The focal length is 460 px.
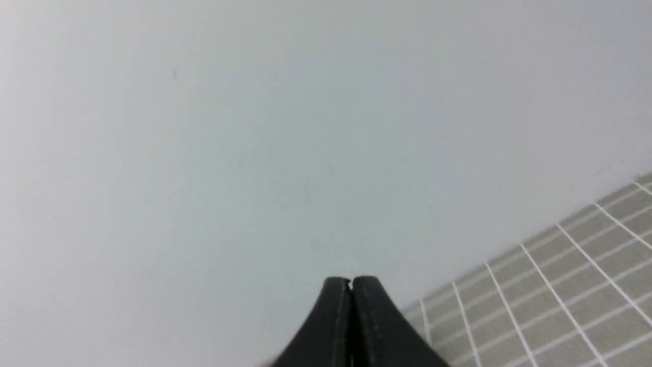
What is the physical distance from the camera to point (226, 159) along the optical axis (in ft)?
1.623

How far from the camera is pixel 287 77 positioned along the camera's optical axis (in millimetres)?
462

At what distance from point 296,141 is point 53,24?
0.255 meters

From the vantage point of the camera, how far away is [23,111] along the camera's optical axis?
18.34 inches

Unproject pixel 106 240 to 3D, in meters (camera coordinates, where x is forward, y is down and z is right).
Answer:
(0.519, 0.054, -0.256)

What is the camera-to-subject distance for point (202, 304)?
0.569 metres

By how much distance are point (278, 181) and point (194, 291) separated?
0.571 ft

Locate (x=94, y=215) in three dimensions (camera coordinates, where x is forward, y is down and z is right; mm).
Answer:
(506, 26, -262)

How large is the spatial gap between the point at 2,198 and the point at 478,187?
530 millimetres

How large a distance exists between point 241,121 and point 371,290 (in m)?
0.397

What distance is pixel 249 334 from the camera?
596mm

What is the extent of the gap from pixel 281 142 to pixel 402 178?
145 mm

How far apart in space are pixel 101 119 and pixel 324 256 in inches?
11.23

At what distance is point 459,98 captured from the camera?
1.660ft

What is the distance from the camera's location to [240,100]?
0.466 metres

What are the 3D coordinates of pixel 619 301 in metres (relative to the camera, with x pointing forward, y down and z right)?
(0.393, 0.093, 0.240)

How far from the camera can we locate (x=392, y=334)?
0.086m

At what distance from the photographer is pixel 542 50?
49.5cm
